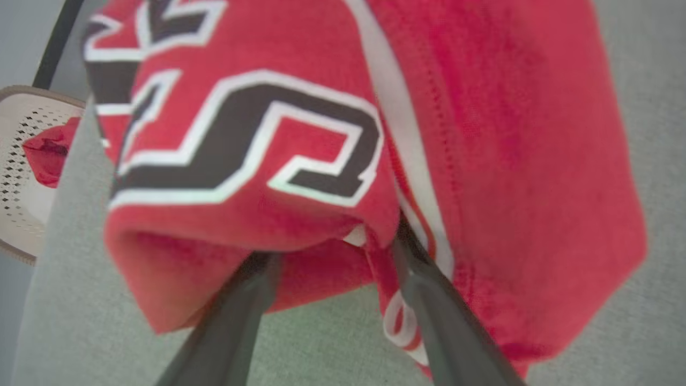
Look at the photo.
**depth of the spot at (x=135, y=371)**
approximately 137 mm

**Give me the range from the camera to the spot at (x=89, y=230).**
approximately 149 mm

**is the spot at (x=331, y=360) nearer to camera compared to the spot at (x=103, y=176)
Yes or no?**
yes

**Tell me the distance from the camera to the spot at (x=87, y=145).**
approximately 157 mm

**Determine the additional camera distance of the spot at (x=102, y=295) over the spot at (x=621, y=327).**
approximately 21 mm

